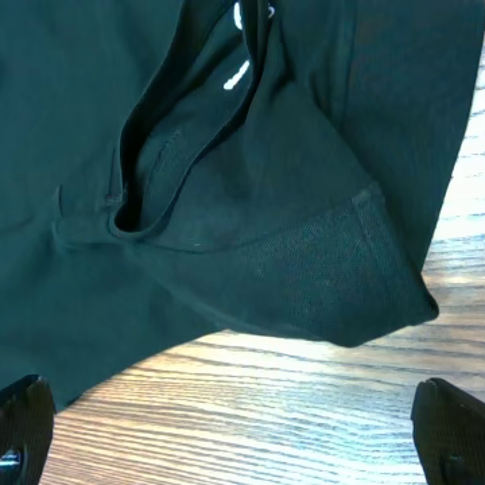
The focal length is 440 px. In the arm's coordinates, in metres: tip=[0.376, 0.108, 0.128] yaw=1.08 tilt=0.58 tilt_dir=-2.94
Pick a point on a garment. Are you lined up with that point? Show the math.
Garment: pixel (147, 175)
Where the gripper would land: (316, 330)
Error right in the image ≈ -0.084 m
Error up in the image ≈ 0.068 m
Image right, in the arm's axes = (cos(yaw), sin(yaw)) = (cos(1.08), sin(1.08)) = (0.471, 0.882)
Image up, in the arm's axes = (-sin(yaw), cos(yaw)) = (-0.882, 0.471)
Move = error right * image right + error up * image up = -0.084 * (0.471, 0.882) + 0.068 * (-0.882, 0.471) = (-0.100, -0.042) m
Target = tip + move = (0.376, 0.108) + (-0.100, -0.042) = (0.276, 0.066) m
Distance to move = sqrt((-0.100)^2 + (-0.042)^2) = 0.108 m
Lined up (within 0.02 m)? 0.108 >= 0.02, so no
